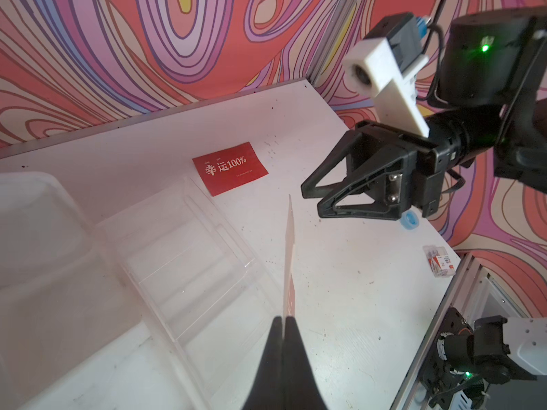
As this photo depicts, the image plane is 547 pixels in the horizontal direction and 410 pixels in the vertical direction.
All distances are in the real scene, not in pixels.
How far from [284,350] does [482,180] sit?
73.0cm

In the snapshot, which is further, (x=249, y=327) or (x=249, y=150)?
(x=249, y=150)

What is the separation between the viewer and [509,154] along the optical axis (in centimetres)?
19.9

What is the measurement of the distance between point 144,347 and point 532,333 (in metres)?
0.532

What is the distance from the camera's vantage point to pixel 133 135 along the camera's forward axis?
48.0 cm

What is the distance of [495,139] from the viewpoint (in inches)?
8.25

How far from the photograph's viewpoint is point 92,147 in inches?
17.38

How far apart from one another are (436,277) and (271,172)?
491mm

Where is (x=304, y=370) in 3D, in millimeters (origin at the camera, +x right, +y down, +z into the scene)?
(9, 45, 67)

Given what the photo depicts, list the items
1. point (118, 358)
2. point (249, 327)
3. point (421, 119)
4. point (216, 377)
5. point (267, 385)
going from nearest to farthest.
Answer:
point (267, 385)
point (118, 358)
point (421, 119)
point (216, 377)
point (249, 327)

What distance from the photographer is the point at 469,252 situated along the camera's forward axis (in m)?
0.659

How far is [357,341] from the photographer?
1.447ft

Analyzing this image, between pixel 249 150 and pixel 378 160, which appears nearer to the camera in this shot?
pixel 378 160

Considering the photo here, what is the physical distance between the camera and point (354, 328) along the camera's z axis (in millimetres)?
451

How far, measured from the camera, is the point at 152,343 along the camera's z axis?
0.578 ft

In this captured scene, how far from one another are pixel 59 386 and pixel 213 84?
1.966 ft

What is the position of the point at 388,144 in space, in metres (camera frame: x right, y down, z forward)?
(0.103, -0.051, 0.200)

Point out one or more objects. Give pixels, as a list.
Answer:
- blue cap [410,219]
- small clear box [439,261]
